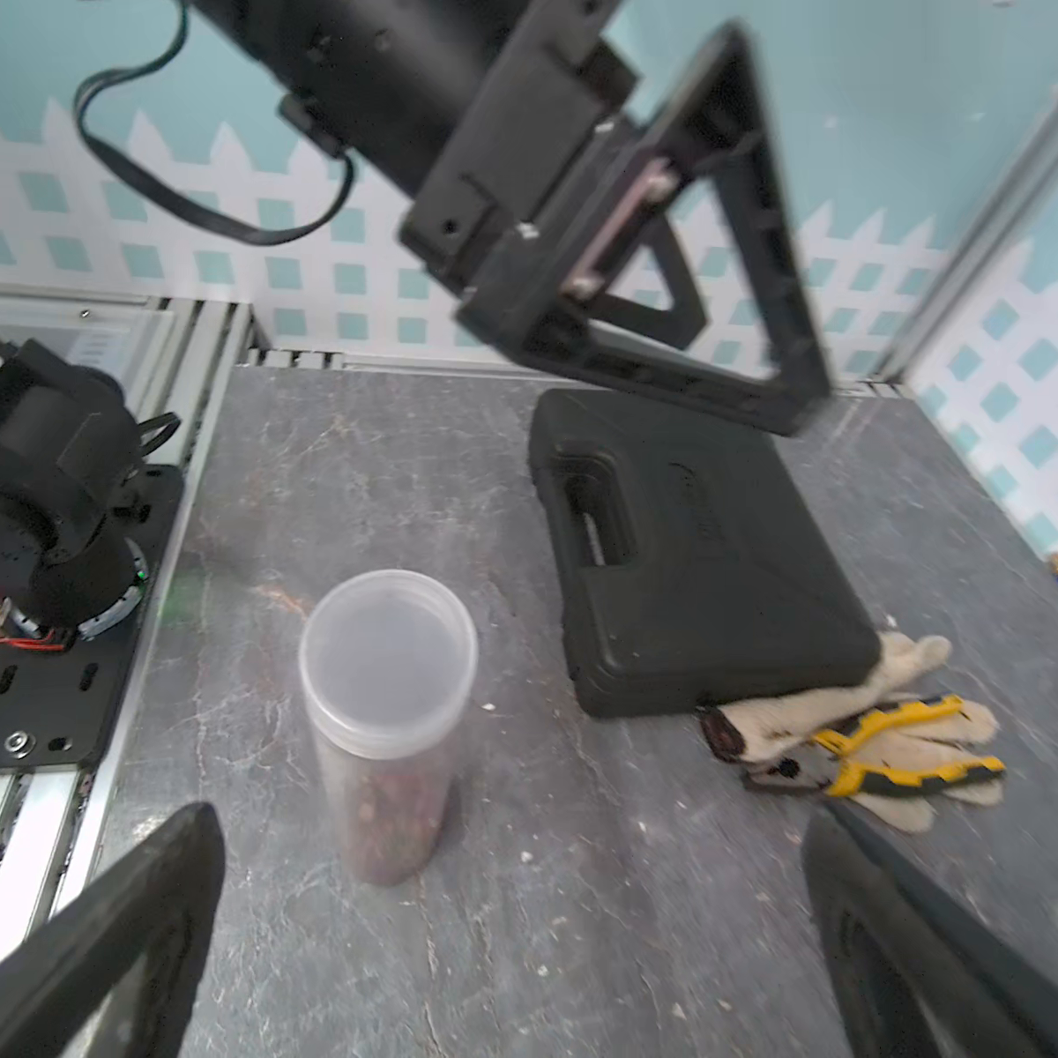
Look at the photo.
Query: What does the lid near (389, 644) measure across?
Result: 0.054 m
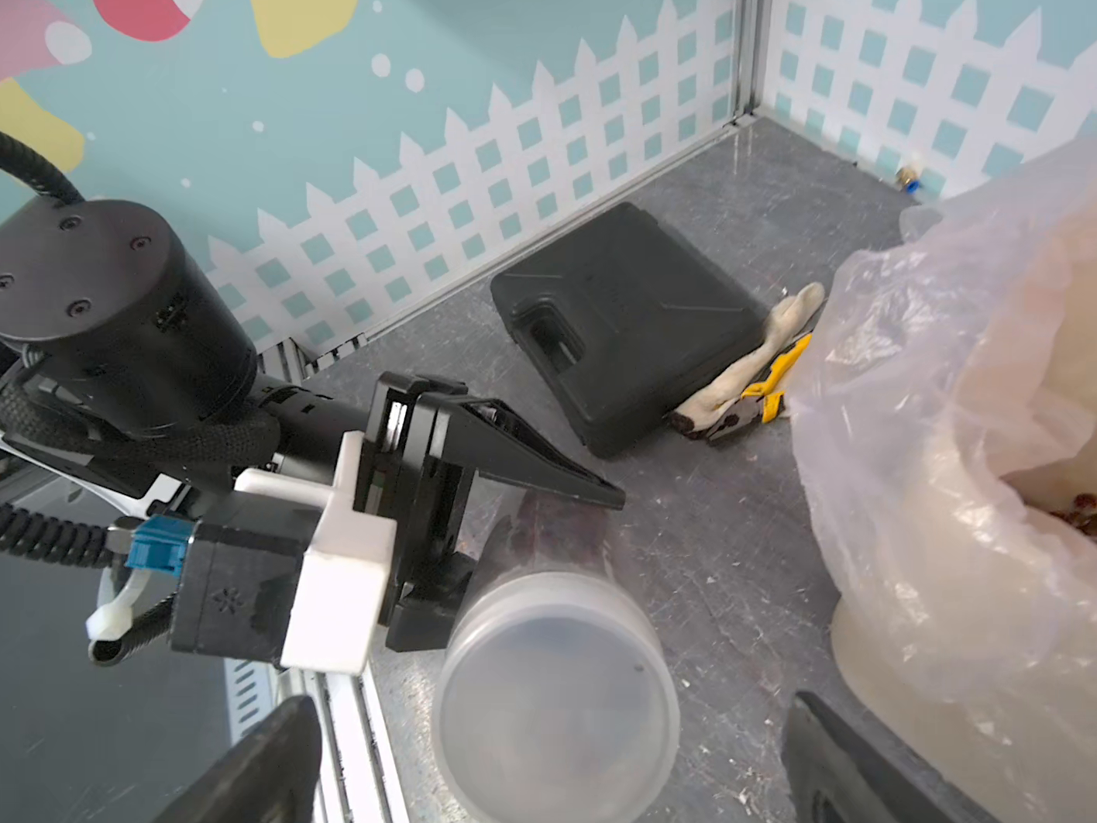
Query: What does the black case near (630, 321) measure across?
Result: 0.192 m
